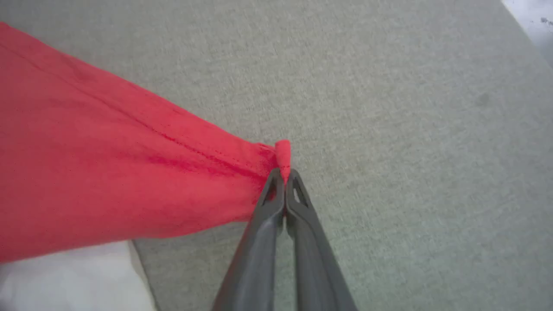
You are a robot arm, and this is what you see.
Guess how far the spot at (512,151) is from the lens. roughly 0.119 metres
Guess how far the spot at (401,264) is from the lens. roughly 0.107 metres
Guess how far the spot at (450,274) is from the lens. roughly 0.107 metres
